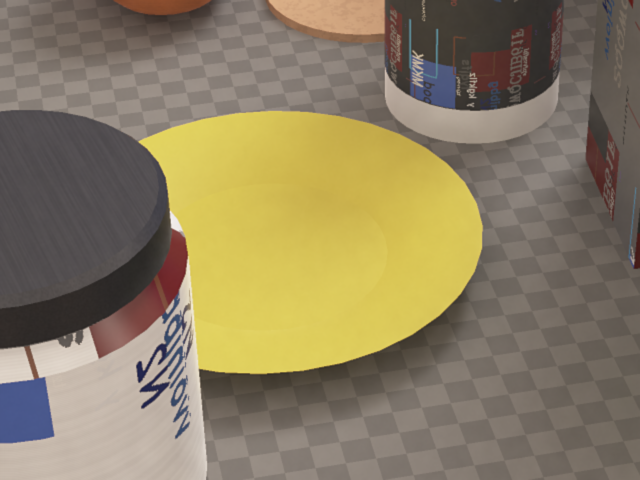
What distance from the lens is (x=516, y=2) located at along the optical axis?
2.146ft

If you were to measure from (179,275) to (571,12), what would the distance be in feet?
1.282

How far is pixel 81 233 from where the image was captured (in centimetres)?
39.7

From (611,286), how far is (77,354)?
0.896 feet

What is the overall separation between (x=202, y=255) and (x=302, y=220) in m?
0.040

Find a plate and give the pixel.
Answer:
(313, 236)

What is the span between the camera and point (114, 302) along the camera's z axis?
394 millimetres

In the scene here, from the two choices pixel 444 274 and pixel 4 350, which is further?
pixel 444 274

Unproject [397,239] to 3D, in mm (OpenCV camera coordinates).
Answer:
(27, 0, 633)

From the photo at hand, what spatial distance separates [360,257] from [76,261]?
0.248 meters

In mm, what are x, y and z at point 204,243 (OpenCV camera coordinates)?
(-41, 1, 637)

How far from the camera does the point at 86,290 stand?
15.21 inches

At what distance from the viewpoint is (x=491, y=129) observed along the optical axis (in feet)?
2.249

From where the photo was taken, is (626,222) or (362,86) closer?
(626,222)

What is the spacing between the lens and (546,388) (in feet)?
1.898

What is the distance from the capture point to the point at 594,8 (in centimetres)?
76.7

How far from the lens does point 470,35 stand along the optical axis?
660mm

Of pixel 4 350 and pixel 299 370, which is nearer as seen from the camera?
pixel 4 350
